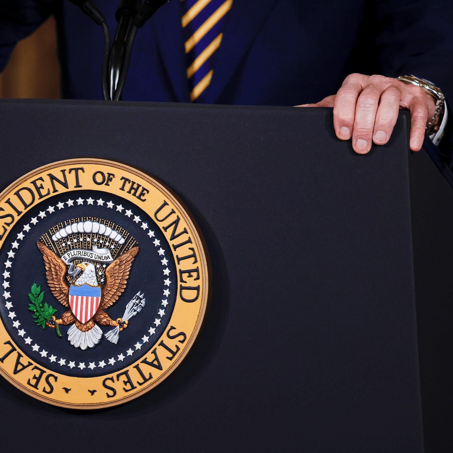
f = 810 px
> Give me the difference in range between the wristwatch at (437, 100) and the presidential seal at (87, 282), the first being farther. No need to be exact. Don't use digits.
fourteen centimetres
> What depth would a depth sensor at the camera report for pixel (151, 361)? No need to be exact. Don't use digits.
seventy-six centimetres
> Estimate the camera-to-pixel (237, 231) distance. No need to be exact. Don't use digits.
seventy-eight centimetres
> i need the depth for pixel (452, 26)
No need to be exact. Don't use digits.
one hundred eleven centimetres
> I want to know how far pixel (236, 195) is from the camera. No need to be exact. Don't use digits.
seventy-eight centimetres
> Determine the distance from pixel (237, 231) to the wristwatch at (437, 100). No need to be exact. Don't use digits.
thirty-one centimetres
